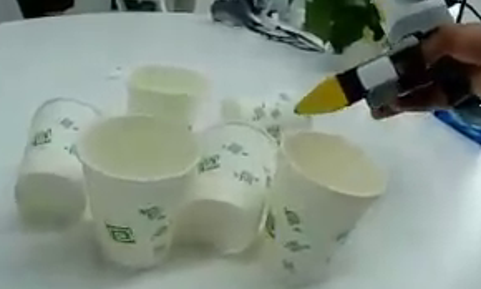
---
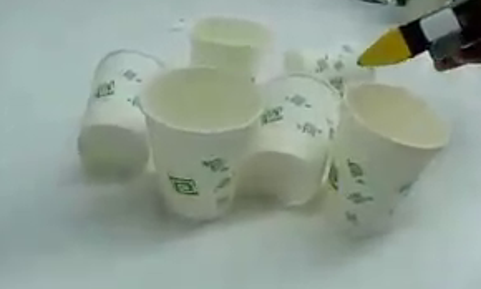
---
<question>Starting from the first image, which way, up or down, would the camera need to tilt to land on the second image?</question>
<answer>Down</answer>
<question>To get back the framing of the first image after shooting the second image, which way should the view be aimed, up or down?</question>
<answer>Up</answer>
